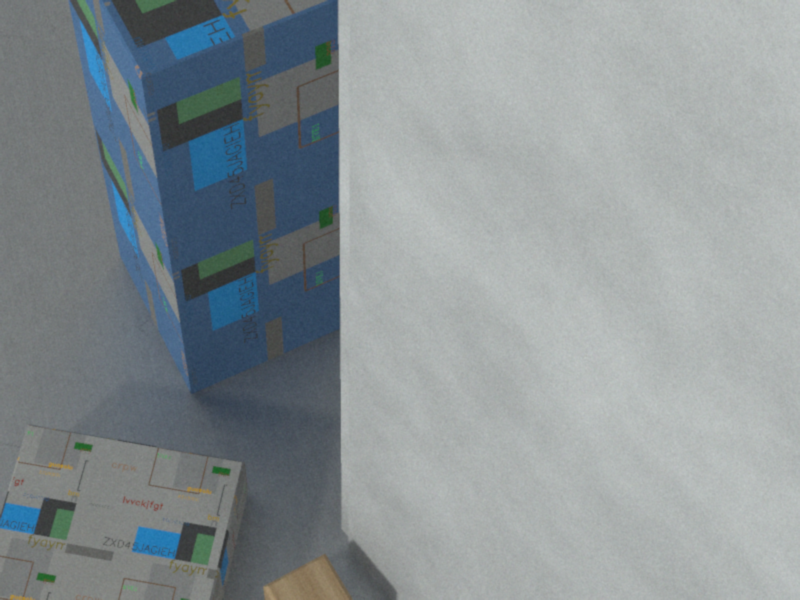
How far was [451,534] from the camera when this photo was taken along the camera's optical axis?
1.980 ft

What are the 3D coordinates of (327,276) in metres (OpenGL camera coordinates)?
(-0.027, 0.009, -0.720)

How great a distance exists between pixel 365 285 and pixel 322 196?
0.469 feet

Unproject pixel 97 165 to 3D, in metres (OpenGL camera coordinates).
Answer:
(-0.124, 0.055, -0.796)

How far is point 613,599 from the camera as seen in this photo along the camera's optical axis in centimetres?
52.1

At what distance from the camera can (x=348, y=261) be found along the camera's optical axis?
1.780ft

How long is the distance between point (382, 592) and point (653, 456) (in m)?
0.283

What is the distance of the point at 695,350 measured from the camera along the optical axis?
39.6cm

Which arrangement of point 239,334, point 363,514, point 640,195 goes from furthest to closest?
1. point 239,334
2. point 363,514
3. point 640,195

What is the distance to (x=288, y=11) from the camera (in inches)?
22.67

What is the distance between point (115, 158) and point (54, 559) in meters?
0.142

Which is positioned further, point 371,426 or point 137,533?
point 137,533

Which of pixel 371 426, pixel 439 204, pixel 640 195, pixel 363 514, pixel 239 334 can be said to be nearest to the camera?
pixel 640 195

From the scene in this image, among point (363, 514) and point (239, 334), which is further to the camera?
point (239, 334)

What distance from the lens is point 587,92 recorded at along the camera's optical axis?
36.8 cm

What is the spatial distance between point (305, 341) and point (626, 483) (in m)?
0.305

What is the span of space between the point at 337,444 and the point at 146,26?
0.220m

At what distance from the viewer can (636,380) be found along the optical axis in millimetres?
427

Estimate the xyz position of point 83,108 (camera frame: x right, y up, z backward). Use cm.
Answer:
(-13.2, 8.0, -80.9)

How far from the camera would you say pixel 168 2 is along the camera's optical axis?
1.891 feet

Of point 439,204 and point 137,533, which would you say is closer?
point 439,204

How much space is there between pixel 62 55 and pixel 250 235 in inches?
7.72

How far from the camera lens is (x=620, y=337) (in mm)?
421
